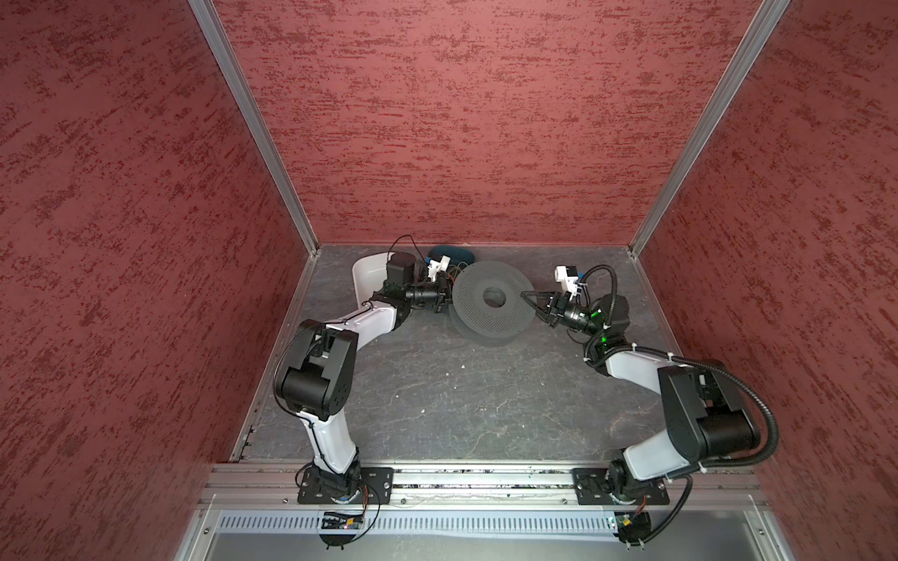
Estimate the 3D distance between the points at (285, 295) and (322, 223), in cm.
28.2
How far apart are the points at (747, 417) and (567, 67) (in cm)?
77.9
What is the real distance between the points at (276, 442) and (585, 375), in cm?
80.8
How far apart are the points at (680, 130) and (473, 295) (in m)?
0.74
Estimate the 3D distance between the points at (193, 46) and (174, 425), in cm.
78.4
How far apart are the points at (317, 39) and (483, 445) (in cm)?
102.2
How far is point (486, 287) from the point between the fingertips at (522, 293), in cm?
8.7
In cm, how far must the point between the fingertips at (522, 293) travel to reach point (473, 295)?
11.8
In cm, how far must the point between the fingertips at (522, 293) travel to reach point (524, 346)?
25.1
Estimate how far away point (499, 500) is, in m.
0.74
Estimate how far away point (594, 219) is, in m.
1.18
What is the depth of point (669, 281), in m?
1.09
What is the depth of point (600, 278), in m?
1.15
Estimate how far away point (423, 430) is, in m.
0.84
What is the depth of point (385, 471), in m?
0.77
